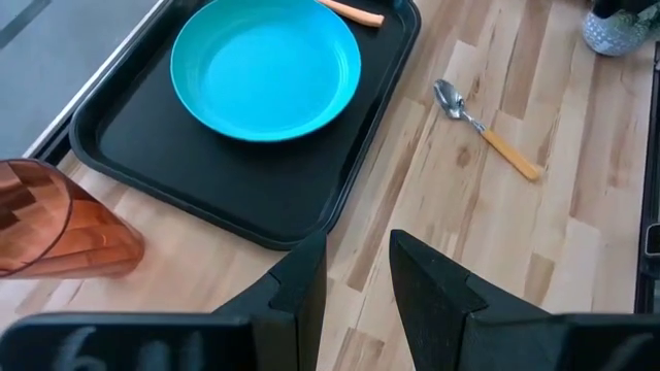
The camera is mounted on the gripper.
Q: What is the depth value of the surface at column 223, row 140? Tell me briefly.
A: Depth: 44.3 centimeters.
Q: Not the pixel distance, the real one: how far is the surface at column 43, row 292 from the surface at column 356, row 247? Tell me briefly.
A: 35.2 centimeters or so.
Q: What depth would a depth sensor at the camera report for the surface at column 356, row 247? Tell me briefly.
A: Roughly 40.9 centimeters.
